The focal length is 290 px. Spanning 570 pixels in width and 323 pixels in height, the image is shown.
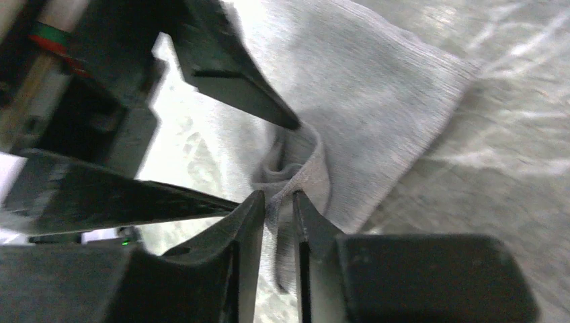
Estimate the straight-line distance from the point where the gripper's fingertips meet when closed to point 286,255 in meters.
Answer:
0.035

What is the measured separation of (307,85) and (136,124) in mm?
100

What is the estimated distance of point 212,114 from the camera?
23.7 cm

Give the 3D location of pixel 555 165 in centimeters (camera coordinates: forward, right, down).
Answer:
(9.9, 9.1, 0.2)

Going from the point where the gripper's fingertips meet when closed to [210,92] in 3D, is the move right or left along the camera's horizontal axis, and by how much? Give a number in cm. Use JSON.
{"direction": "left", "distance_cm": 4.2}

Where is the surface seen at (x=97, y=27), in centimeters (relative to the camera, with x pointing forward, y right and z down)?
(9.1, -6.1, -4.2)

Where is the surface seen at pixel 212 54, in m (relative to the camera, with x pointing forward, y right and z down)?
(0.135, -0.036, -0.049)

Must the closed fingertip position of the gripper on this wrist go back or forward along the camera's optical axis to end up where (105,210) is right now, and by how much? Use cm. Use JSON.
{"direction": "back", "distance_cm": 5.5}

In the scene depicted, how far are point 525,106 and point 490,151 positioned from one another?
20 mm

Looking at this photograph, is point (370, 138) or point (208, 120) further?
point (208, 120)

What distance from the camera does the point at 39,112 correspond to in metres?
0.086

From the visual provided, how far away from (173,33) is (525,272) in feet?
0.469

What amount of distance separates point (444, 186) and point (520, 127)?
0.116 feet

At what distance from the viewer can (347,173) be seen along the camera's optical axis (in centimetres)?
15.4

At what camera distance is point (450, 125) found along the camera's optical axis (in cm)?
12.6

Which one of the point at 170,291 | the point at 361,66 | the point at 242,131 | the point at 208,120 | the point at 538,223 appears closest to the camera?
the point at 170,291

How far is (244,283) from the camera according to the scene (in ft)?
0.335

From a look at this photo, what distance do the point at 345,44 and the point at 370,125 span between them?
0.150ft

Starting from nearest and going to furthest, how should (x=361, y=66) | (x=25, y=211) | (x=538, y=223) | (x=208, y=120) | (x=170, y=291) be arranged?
1. (x=170, y=291)
2. (x=25, y=211)
3. (x=538, y=223)
4. (x=361, y=66)
5. (x=208, y=120)

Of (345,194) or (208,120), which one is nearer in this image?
(345,194)

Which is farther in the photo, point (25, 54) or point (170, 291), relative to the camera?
point (25, 54)

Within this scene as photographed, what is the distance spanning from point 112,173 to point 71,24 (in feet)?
0.147

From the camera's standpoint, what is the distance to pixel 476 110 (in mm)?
119

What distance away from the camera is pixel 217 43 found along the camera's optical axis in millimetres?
126

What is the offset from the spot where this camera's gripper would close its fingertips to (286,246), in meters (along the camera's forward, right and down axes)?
(0.007, 0.004, 0.028)

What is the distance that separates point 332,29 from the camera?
0.158 metres

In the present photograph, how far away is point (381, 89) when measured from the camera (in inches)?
5.52
